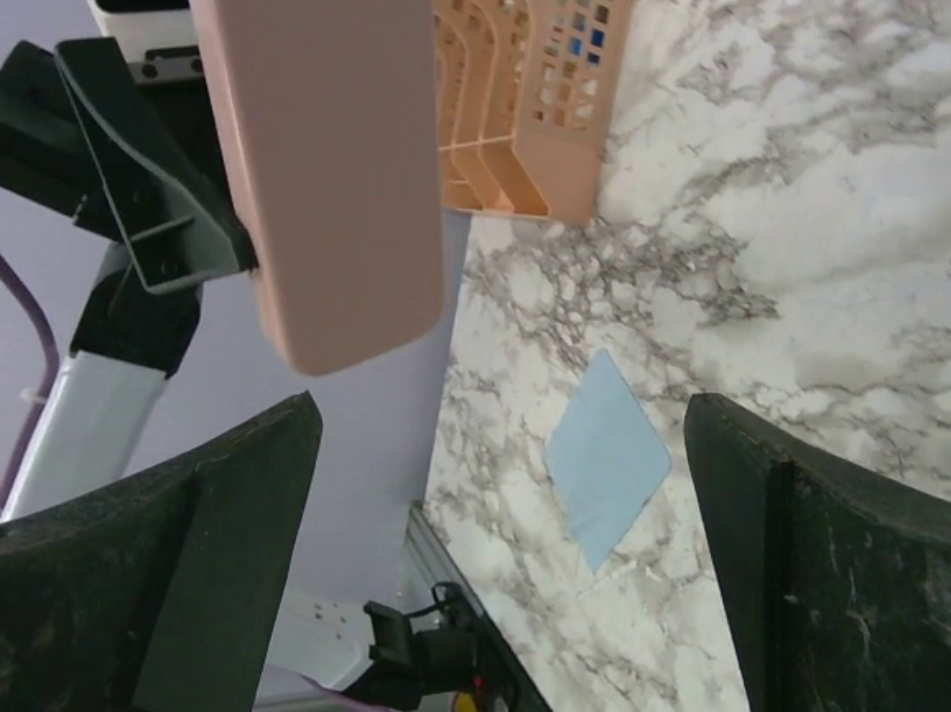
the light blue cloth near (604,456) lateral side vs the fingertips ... right
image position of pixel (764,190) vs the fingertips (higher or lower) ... higher
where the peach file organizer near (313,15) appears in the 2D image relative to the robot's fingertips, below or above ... above
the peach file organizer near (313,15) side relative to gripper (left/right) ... left
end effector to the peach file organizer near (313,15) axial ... 11.3 centimeters
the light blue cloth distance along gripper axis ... 17.4 centimeters
